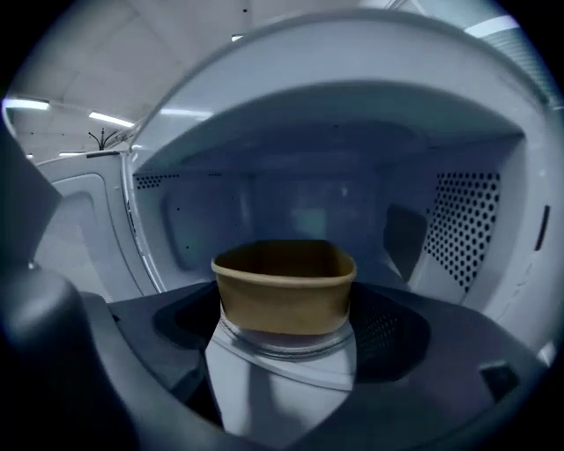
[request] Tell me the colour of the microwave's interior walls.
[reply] The microwave's interior walls look white with a bluish-grey tint.
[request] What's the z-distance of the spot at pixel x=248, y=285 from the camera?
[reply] 8.8 centimeters or so.
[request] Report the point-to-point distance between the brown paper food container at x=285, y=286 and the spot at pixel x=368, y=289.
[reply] It comes to 6.3 centimeters.
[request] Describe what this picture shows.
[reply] A wide-angle view from a gripper shows a tan, open-topped container held between its dark jaws at the opening of a white microwave with its door open.
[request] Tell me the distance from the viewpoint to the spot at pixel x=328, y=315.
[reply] Approximately 8.6 centimeters.
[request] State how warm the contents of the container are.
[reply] I can't tell the temperature of anything in the container from a photo.
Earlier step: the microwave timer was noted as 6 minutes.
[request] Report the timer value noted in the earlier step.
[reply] 6 minutes
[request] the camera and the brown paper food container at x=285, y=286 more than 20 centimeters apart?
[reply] No.
